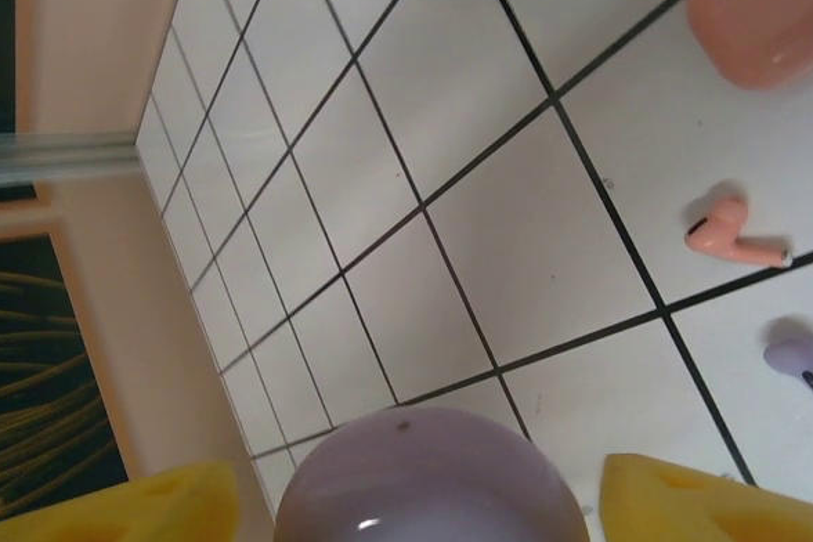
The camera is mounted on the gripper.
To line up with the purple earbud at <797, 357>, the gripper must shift right.
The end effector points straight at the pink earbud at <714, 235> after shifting 4.1 inches to the right and 0.2 inches up.
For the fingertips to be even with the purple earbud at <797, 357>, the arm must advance 3.1 inches.
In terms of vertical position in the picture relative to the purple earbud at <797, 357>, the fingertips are further down.
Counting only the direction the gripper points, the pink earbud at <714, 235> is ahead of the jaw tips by 4.2 inches.
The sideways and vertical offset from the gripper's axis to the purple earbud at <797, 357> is 4.9 inches to the right and 1.1 inches down.
